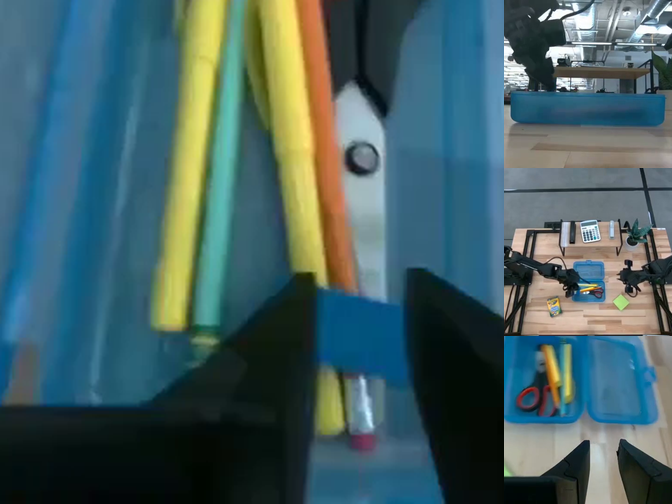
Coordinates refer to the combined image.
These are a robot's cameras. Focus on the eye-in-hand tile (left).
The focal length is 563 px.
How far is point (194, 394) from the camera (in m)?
0.061
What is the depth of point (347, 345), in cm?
15.1
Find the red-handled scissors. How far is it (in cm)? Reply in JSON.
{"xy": [376, 0], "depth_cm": 18.1}
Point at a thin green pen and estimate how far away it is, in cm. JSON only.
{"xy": [234, 72], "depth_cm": 16.4}
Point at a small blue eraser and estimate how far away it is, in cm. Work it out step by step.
Location: (354, 326)
Edge pixels: (363, 296), (363, 374)
Size in the image = 374 - 296 = 78 px
Actual size ≈ 2.1 cm
Depth = focal length * actual size / size in the image = 563 * 2.1 / 78 = 15.2 cm
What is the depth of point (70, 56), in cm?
15.8
